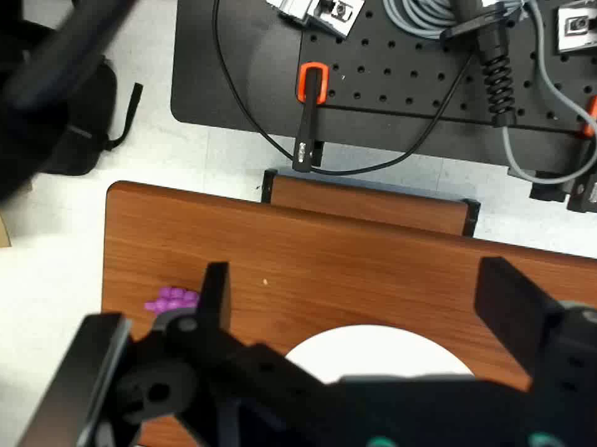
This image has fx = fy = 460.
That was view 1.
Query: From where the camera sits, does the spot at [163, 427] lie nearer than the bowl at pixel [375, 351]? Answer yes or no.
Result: no
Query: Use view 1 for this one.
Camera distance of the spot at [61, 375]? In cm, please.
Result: approximately 9.2 cm
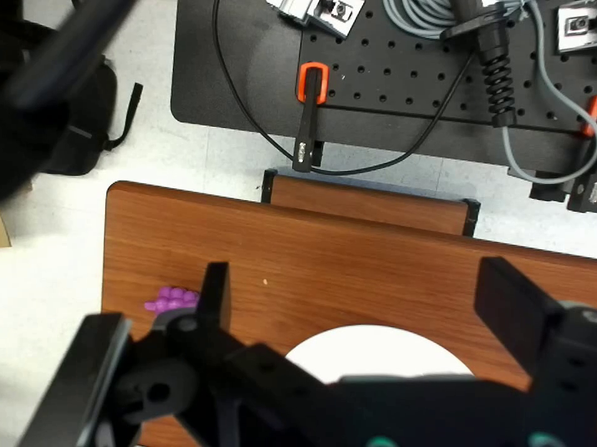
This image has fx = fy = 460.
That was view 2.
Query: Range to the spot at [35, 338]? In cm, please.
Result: approximately 139.7 cm
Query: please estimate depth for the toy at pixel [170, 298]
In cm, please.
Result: approximately 48.9 cm
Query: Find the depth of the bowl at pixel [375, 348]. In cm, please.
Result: approximately 45.9 cm
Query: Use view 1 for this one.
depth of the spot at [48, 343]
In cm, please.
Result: approximately 139.4 cm
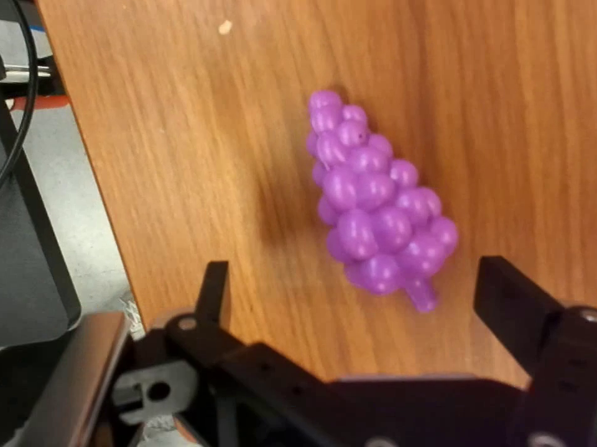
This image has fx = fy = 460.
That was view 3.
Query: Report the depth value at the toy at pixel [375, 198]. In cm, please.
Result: approximately 16.5 cm
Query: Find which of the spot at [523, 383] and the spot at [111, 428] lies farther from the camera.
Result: the spot at [523, 383]
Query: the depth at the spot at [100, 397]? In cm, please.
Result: approximately 8.6 cm
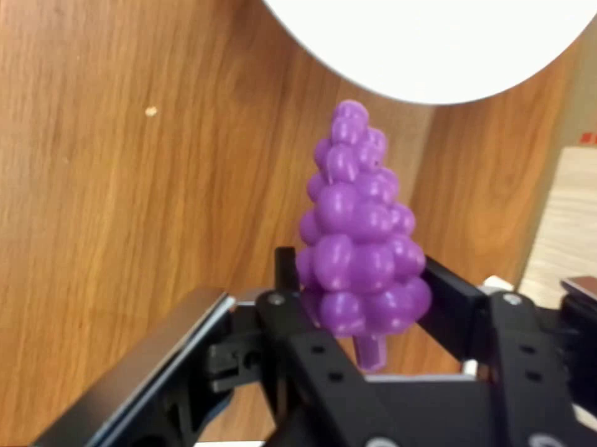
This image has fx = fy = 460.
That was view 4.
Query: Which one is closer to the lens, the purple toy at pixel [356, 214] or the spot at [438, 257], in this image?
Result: the purple toy at pixel [356, 214]
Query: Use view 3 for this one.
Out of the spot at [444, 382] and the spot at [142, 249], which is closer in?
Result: the spot at [444, 382]
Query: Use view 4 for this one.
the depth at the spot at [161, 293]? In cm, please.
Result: approximately 25.2 cm
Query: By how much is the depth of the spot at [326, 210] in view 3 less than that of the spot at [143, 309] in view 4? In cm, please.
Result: 7.2 cm
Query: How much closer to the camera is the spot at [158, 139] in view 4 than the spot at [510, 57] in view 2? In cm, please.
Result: 18.8 cm
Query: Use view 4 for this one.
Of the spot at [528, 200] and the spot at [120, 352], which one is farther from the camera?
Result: the spot at [528, 200]
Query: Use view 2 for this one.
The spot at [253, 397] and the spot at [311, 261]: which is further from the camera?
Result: the spot at [311, 261]
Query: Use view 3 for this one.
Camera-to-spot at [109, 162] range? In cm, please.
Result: approximately 19.7 cm
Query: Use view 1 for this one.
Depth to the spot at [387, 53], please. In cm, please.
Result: approximately 43.0 cm
